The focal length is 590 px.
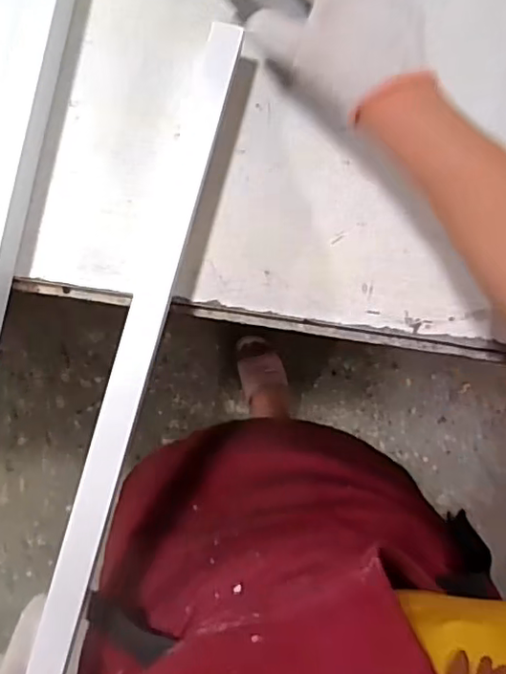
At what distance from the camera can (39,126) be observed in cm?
45.6

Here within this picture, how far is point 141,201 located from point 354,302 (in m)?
0.20

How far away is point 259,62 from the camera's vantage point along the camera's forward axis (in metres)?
0.50

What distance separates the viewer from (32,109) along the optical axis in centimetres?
43.2

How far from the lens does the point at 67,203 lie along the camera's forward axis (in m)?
0.48

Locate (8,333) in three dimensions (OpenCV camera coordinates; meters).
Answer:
(-0.539, -0.009, 1.263)

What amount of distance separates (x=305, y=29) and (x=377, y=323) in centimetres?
23.2

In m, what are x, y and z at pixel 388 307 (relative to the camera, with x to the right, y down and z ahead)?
(0.111, -0.025, 0.503)

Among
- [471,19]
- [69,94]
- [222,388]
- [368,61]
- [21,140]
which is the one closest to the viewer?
[368,61]

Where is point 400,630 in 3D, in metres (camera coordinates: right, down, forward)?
(0.054, 0.109, 0.234)

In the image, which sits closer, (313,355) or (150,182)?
(150,182)

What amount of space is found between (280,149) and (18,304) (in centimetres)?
94.0

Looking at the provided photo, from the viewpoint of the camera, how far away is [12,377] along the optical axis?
1281mm

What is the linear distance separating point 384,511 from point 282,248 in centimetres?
23.7

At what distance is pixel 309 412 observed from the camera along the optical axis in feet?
4.39

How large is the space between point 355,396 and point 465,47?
3.020 ft

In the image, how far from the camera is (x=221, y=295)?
488mm

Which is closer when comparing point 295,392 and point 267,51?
point 267,51

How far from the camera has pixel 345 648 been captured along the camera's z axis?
234 mm

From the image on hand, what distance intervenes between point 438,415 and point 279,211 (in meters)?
1.00

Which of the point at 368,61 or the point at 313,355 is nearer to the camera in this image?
the point at 368,61

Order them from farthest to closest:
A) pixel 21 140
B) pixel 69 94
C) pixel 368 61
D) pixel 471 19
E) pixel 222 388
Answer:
pixel 222 388 > pixel 471 19 > pixel 69 94 > pixel 21 140 > pixel 368 61

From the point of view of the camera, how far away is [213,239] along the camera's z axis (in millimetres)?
490
